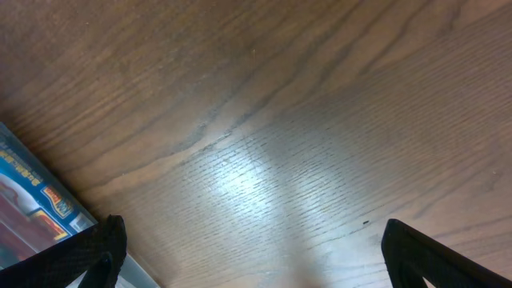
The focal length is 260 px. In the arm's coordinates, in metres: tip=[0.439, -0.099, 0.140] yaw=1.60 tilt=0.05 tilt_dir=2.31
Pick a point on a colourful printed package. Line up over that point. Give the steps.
Colourful printed package: pixel (43, 215)
Spot straight below the gripper: (248, 117)
Error right in the image: about -0.195 m
Error up in the image: about -0.089 m
Image right, in the arm's axes = (cos(yaw), sin(yaw)) = (cos(1.60), sin(1.60)) = (-0.029, 1.000)
Image up, in the arm's axes = (-sin(yaw), cos(yaw)) = (-1.000, -0.029)
Move = error right * image right + error up * image up = -0.195 * (-0.029, 1.000) + (-0.089) * (-1.000, -0.029) = (0.095, -0.192) m
New position = tip + move = (0.439, -0.099) + (0.095, -0.192) = (0.534, -0.291) m
Distance to move = sqrt(0.095^2 + (-0.192)^2) = 0.214 m
Lined up to begin with (within 0.02 m)? 0.214 >= 0.02, so no
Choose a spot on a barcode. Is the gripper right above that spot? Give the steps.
Barcode: pixel (81, 223)
Spot straight below the gripper: (248, 117)
Error right in the image: about -0.169 m
Error up in the image: about -0.107 m
Image right, in the arm's axes = (cos(yaw), sin(yaw)) = (cos(1.60), sin(1.60)) = (-0.029, 1.000)
Image up, in the arm's axes = (-sin(yaw), cos(yaw)) = (-1.000, -0.029)
Move = error right * image right + error up * image up = -0.169 * (-0.029, 1.000) + (-0.107) * (-1.000, -0.029) = (0.112, -0.166) m
New position = tip + move = (0.439, -0.099) + (0.112, -0.166) = (0.551, -0.265) m
Distance to move = sqrt(0.112^2 + (-0.166)^2) = 0.200 m
Lined up (within 0.02 m)? 0.200 >= 0.02, so no
